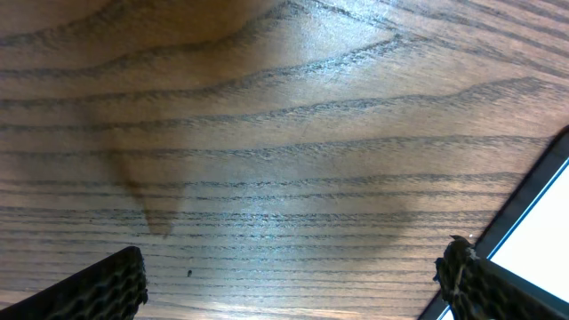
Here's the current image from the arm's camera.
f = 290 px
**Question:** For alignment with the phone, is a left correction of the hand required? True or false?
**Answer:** False

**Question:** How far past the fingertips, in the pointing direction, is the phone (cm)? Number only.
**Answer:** 2.6

